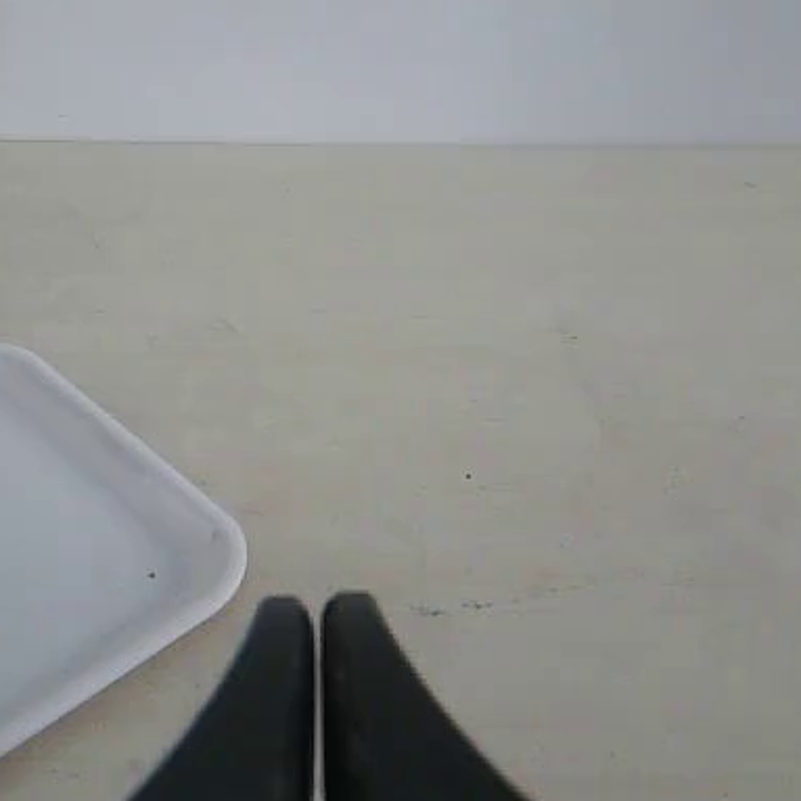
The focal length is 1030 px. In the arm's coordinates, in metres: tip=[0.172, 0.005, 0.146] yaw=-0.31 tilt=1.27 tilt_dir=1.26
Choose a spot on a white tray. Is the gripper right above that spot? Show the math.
White tray: at (36, 553)
Going straight down, the gripper lands: below the image
Offset right in the image ≈ -0.097 m
Offset up in the image ≈ 0.180 m
Image right, in the arm's axes = (cos(yaw), sin(yaw)) = (cos(-0.31), sin(-0.31)) = (0.952, -0.305)
Image up, in the arm's axes = (-sin(yaw), cos(yaw)) = (0.305, 0.952)
Move = offset right × image right + offset up × image up = -0.097 × (0.952, -0.305) + 0.180 × (0.305, 0.952) = (-0.037, 0.201) m
New position = tip + move = (0.172, 0.005) + (-0.037, 0.201) = (0.135, 0.206) m
Distance to move = √((-0.037)² + 0.201²) = 0.204 m
Lined up (within 0.02 m)? 0.204 ≥ 0.02, so no
